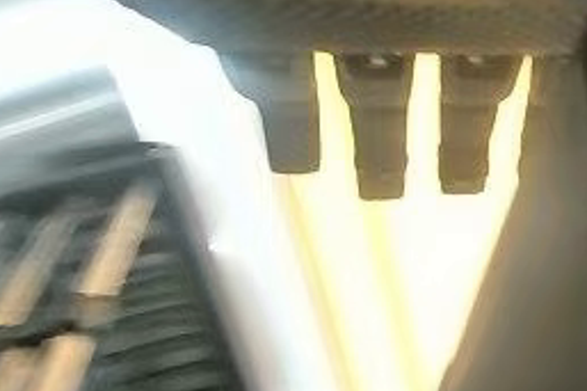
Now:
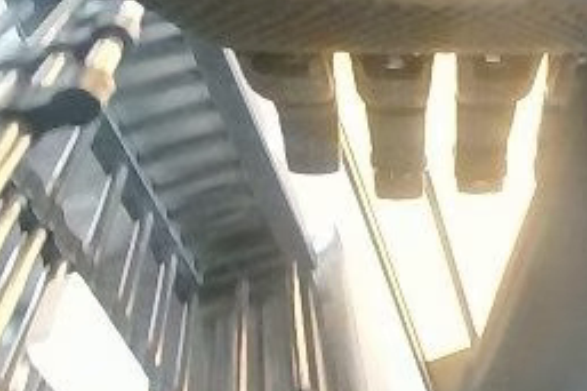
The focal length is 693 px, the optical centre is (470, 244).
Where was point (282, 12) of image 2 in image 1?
on the gripper
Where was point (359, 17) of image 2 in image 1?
on the gripper
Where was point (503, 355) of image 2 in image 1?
on the gripper
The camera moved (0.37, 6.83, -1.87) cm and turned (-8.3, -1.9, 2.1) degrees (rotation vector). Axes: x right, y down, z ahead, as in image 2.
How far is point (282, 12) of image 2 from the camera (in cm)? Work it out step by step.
Same point in image 1: it moves with the camera, so can't triangulate
Estimated depth ~ 7.3 cm
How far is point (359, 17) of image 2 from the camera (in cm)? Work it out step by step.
Same point in image 1: it moves with the camera, so can't triangulate
Estimated depth ~ 7.4 cm
